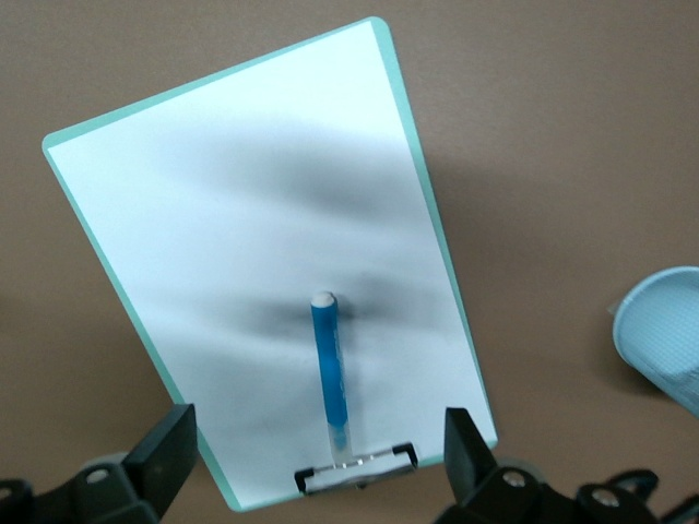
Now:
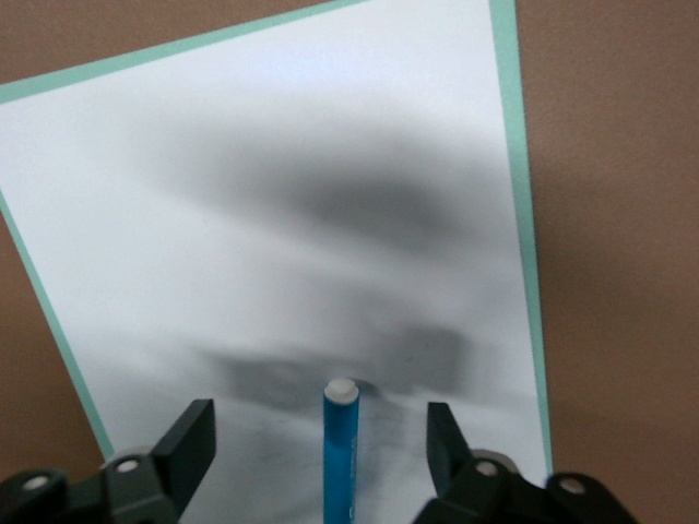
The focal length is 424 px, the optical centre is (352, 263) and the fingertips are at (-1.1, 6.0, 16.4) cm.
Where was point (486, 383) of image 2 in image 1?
[424, 307]
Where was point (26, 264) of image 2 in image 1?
[96, 249]
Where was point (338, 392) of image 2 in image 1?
[319, 300]
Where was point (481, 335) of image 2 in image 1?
[413, 271]
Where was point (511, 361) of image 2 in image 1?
[437, 290]
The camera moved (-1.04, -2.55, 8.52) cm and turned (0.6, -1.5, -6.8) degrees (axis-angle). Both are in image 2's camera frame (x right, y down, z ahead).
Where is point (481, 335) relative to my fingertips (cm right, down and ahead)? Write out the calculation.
In image 1: (413, 271)
Lens distortion: small
Corrected for the turn = (413, 271) rotated by (-0.6, 1.5, 6.8) degrees = (423, 283)
Shift in x = 423 - 481 = -58 px
Pixels from centre = 423 - 352 = 71 px
Depth = (focal length · move right - pixels from centre · move ahead) / shift = (424 · (-1.04) - 71 · 8.52) / (-58) = (-440.96 - 604.92) / (-58) = -1045.88 / (-58) = 18.0 cm
Right of the camera = (x - centre x) · depth / focal length = (481 - 352) · 18.0 / 424 = 5.5 cm
Down from the camera = (y - centre y) · depth / focal length = (335 - 263) · 18.0 / 424 = 3.1 cm
From the fingertips = (right, down, depth) - fingertips = (5.5, 3.1, 18.0) - (-1.1, 6.0, 16.4) = (6.6, -2.9, 1.6) cm
Would the fingertips close on that exact spot? no
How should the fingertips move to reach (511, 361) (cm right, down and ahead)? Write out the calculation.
In image 1: (437, 290)
Lens distortion: small
Corrected for the turn = (437, 290) rotated by (-0.6, 1.5, 6.8) degrees = (445, 305)
Shift in x = 445 - 511 = -66 px
Pixels from centre = 445 - 352 = 93 px
Depth = (focal length · move right - pixels from centre · move ahead) / shift = (424 · (-1.04) - 93 · 8.52) / (-66) = (-440.96 - 792.36) / (-66) = -1233.32 / (-66) = 18.7 cm
Right of the camera = (x - centre x) · depth / focal length = (511 - 352) · 18.7 / 424 = 7.0 cm
Down from the camera = (y - centre y) · depth / focal length = (361 - 263) · 18.7 / 424 = 4.3 cm
From the fingertips = (right, down, depth) - fingertips = (7.0, 4.3, 18.7) - (-1.1, 6.0, 16.4) = (8.1, -1.7, 2.3) cm
Would the fingertips close on that exact spot? no
